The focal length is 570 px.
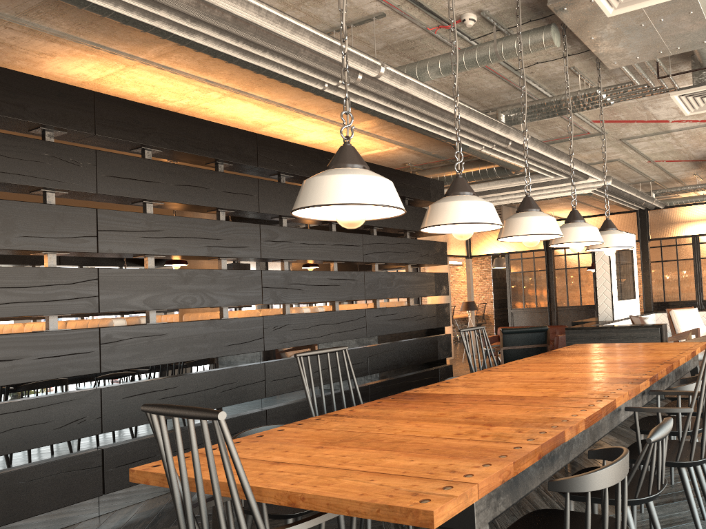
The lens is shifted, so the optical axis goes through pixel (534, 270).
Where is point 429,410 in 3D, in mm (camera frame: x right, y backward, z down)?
(-446, -2431, 597)

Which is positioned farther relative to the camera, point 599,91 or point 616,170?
point 616,170

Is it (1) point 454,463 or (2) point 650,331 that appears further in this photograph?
(2) point 650,331

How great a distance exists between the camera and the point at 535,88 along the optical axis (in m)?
5.16

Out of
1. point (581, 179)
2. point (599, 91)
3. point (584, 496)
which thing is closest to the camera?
point (584, 496)

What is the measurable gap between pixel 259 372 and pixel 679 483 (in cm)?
339

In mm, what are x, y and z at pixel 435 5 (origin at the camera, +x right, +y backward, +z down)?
(-630, -3601, -1662)

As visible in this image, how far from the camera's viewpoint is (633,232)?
10.9m

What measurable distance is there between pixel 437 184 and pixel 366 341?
2255mm

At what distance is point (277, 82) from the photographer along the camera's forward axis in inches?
184

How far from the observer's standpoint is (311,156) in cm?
536

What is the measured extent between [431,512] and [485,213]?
1340 mm

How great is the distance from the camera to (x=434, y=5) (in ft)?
11.8

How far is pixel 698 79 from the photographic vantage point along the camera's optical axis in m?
4.45

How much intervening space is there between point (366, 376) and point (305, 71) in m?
3.30

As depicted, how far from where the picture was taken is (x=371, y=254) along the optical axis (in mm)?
6006

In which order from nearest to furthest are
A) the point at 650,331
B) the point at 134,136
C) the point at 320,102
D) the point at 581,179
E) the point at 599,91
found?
the point at 134,136 < the point at 599,91 < the point at 320,102 < the point at 650,331 < the point at 581,179

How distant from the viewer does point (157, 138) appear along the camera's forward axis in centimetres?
409

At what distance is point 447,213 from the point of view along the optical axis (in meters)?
2.33

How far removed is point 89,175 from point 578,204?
367 inches

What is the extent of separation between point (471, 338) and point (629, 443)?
156 centimetres

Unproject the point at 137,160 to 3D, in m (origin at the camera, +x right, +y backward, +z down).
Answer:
(-2.74, -3.96, -0.76)

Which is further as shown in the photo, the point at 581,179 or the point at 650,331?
the point at 581,179
